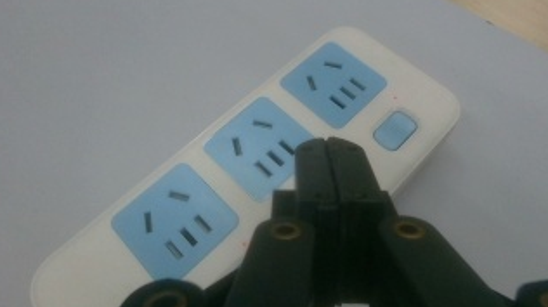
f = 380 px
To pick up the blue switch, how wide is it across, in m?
The breadth of the blue switch is about 0.011 metres.
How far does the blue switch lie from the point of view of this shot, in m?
The camera is separated from the blue switch by 0.151 metres.
